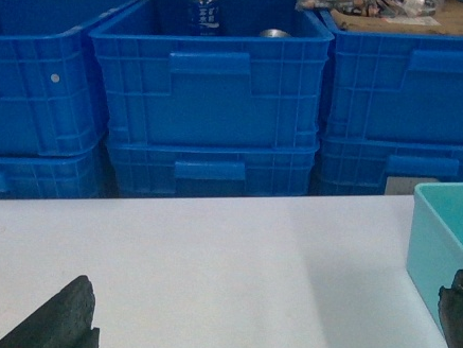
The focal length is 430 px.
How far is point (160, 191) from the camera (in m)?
0.657
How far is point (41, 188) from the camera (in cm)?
59.3
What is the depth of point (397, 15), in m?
0.740
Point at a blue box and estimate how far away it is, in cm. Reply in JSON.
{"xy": [233, 89], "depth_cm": 57.0}
